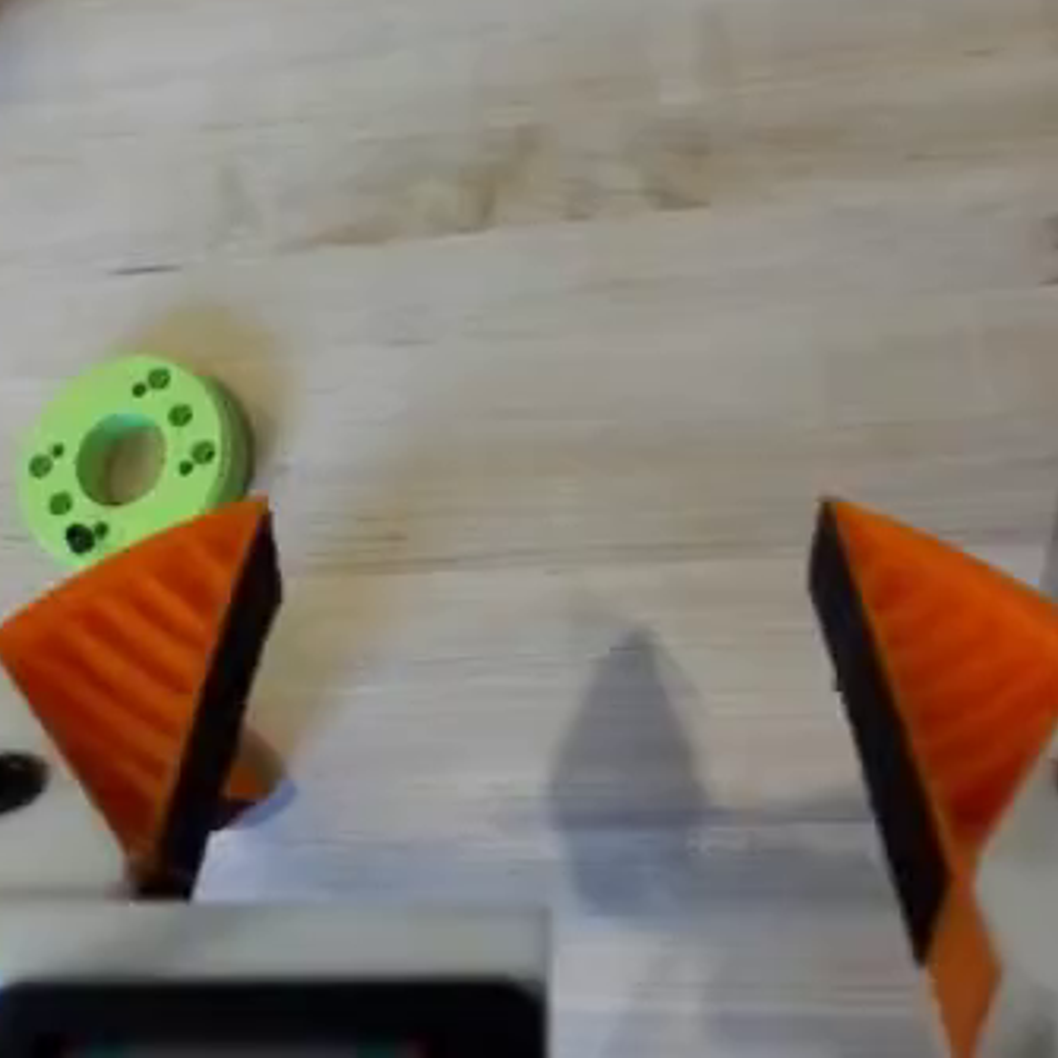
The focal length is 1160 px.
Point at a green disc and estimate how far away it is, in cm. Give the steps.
Pixel: (140, 408)
Edge pixels: (19, 498), (232, 403)
Apparent size = sqrt((232 - 19)**2 + (498 - 403)**2) = 233 px
Actual size ~ 9.2 cm
Distance from the camera = focal length * actual size / apparent size = 1160 * 9.2 / 233 = 45.8 cm
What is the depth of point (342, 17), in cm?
50.1
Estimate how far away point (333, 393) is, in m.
0.45
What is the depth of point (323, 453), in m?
0.45
